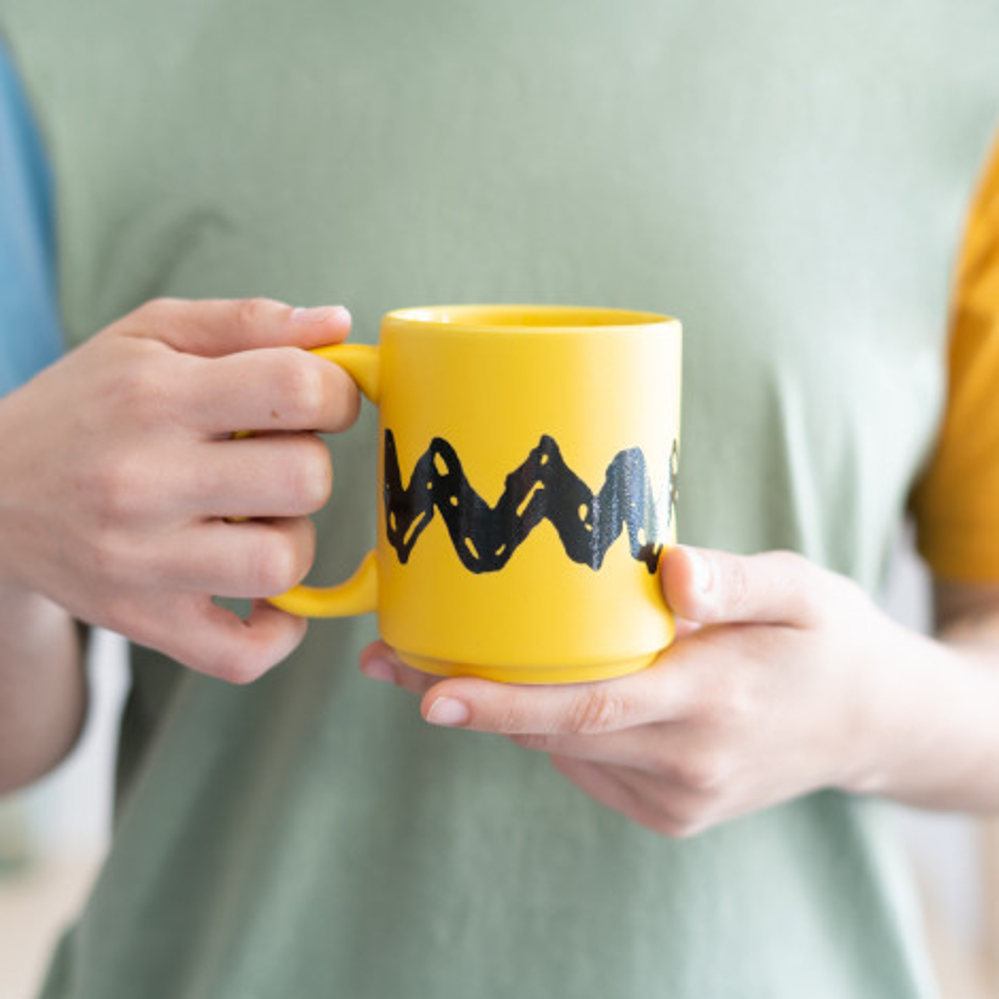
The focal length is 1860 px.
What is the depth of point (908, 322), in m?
0.664
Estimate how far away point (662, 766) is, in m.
0.584
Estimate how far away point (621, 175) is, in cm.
64.7
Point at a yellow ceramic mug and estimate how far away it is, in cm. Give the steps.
Location: (519, 489)
Endpoints: (494, 676), (540, 307)
Span in pixels = sqrt((540 - 494)^2 + (676 - 307)^2) = 372 px
Actual span: about 10.5 cm
Depth = focal length * actual span / span in pixels = 1860 * 10.5 / 372 = 52.5 cm
